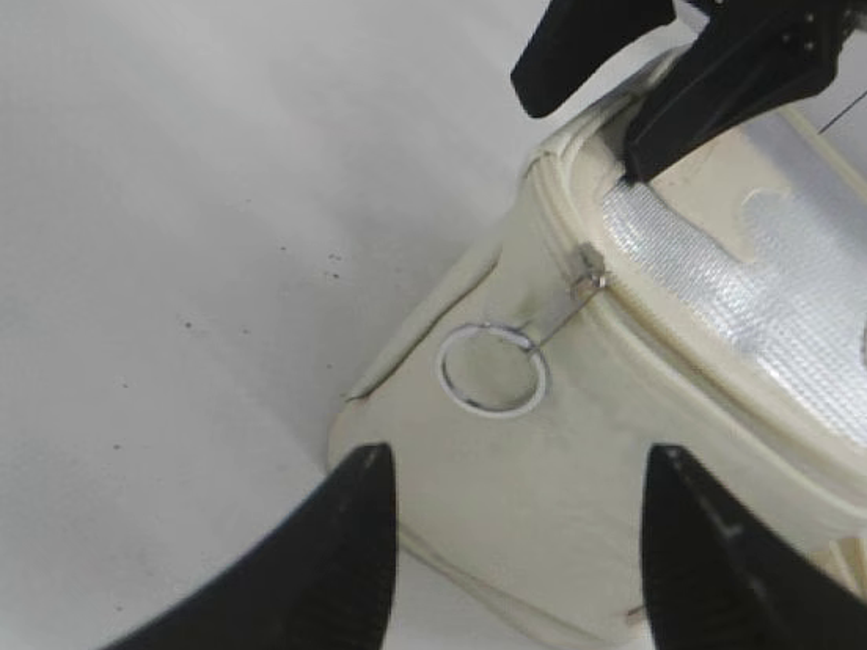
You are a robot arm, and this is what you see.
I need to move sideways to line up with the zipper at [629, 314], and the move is 28 mm to the right.
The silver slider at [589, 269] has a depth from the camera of 188 mm.
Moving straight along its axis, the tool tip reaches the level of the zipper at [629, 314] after 75 mm.
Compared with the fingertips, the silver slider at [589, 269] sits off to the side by 18 mm to the right.
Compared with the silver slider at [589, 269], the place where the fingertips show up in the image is lower.
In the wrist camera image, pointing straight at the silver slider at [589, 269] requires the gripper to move up.
